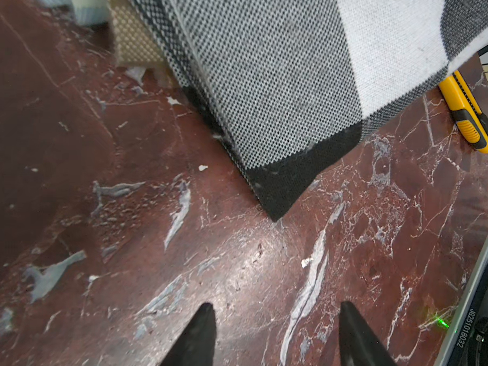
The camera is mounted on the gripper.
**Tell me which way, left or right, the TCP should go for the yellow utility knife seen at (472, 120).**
right

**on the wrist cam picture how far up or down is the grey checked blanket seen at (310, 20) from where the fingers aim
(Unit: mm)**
up 84 millimeters

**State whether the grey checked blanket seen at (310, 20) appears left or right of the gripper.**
right

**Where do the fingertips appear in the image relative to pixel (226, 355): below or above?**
above

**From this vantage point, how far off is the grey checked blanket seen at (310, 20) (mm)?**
135 millimeters

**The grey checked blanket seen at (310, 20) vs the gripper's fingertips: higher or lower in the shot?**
higher

